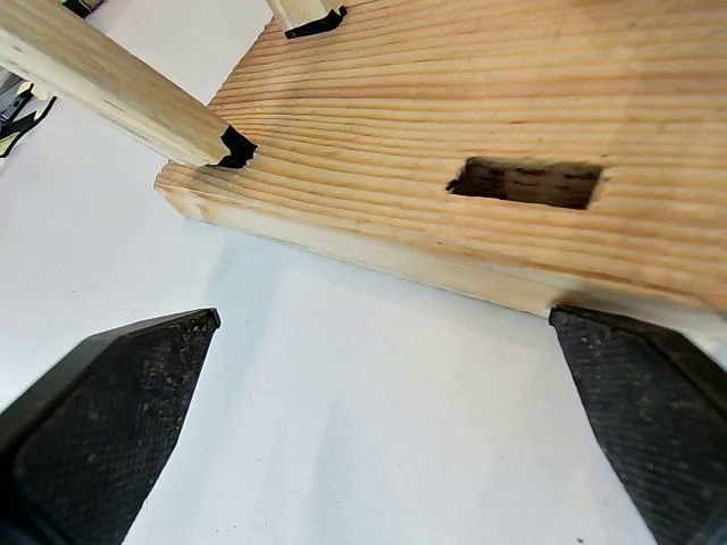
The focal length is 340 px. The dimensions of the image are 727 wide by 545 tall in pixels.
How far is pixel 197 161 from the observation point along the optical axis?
6.24 inches

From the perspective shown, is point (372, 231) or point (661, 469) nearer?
point (661, 469)

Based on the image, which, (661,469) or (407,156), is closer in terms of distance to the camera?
(661,469)

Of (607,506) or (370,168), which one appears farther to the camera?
(370,168)

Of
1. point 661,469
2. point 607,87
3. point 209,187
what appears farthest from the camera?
point 209,187

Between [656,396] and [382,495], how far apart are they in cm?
7.4

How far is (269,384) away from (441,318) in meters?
0.071

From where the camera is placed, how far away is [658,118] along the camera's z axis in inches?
3.32

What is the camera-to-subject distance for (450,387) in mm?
104

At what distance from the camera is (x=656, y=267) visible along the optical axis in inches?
2.91

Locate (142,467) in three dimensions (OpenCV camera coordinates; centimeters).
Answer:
(-4.6, 3.4, 6.8)

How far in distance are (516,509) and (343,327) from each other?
0.250 ft

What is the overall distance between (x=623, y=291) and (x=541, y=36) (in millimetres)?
89

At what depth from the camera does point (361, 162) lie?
125mm

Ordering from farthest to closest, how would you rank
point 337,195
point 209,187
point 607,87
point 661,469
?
point 209,187 → point 337,195 → point 607,87 → point 661,469

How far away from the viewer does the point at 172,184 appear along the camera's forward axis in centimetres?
17.8

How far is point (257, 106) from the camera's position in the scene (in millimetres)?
179

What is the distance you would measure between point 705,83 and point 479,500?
11.9 centimetres

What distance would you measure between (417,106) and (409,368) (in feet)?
0.307

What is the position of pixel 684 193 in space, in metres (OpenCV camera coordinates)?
(0.068, -0.022, 0.076)

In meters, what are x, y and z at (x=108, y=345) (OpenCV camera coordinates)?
(-0.049, 0.009, 0.064)

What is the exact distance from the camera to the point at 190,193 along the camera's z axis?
0.170 m

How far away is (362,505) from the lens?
101 mm
